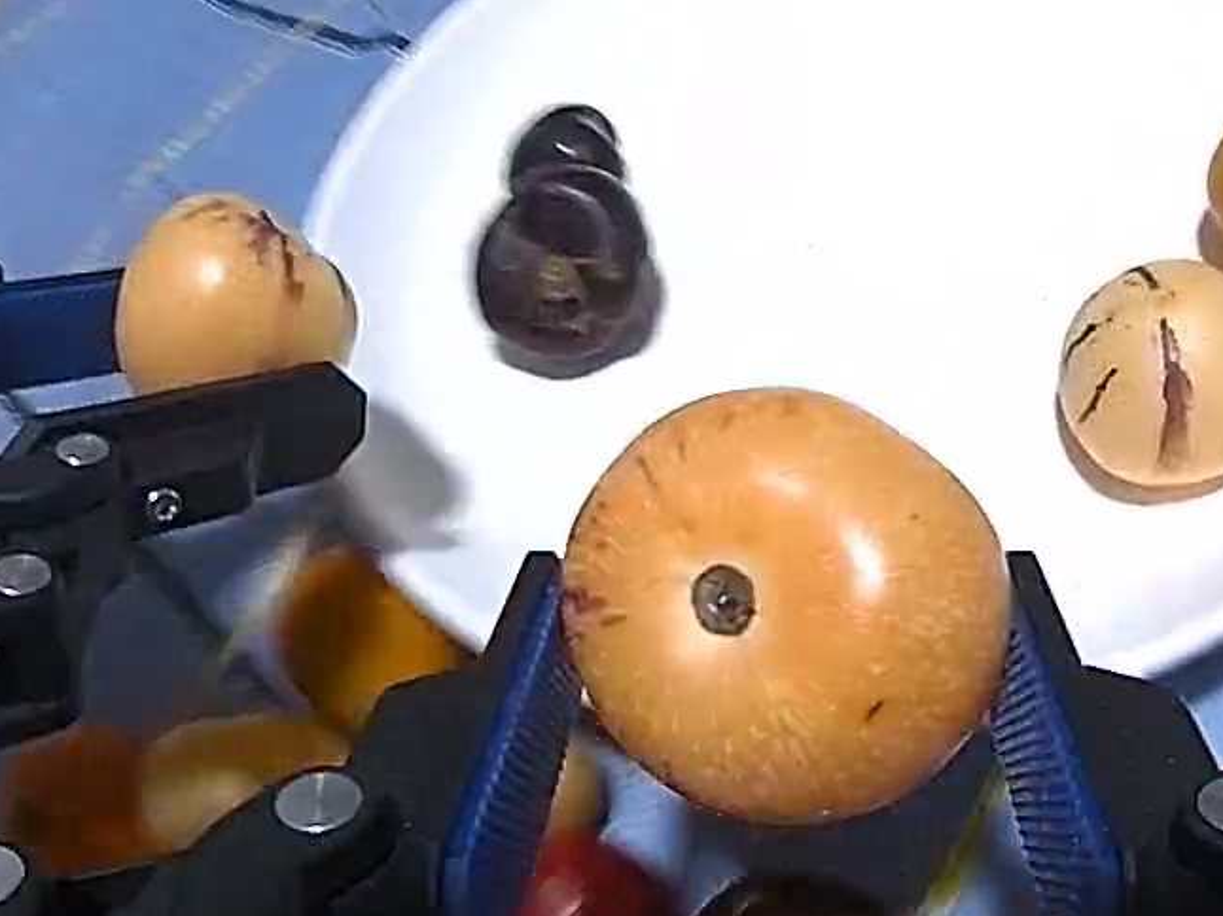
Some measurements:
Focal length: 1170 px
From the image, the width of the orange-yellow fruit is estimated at 0.041 m.
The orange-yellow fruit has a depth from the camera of 0.096 m.
